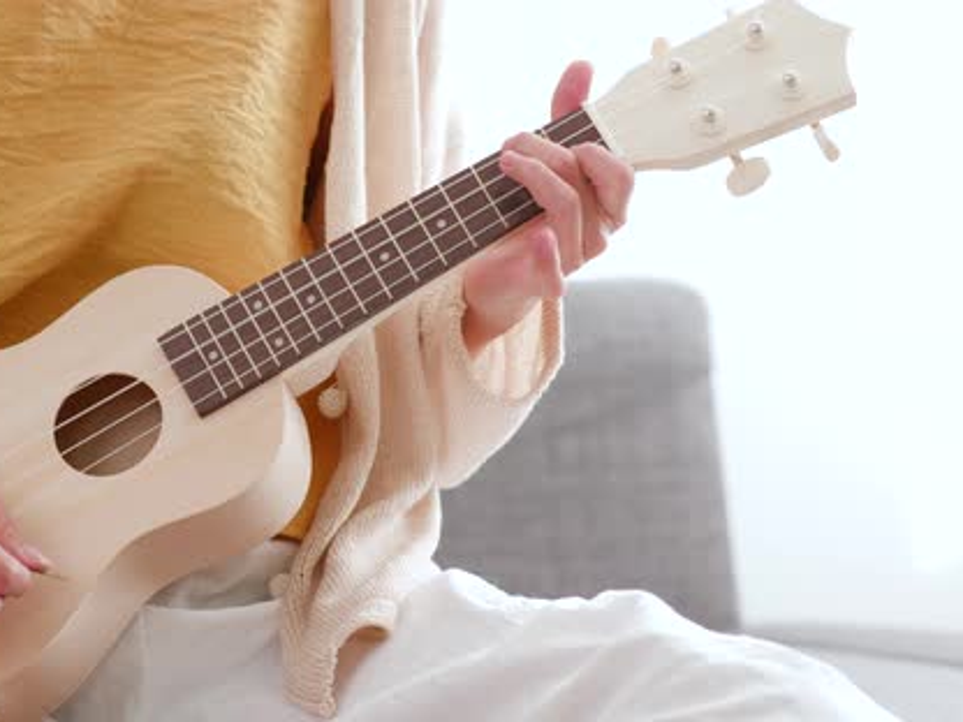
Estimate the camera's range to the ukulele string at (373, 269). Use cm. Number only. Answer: 121
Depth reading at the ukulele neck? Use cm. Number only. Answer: 122
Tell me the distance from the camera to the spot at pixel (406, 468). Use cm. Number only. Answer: 128
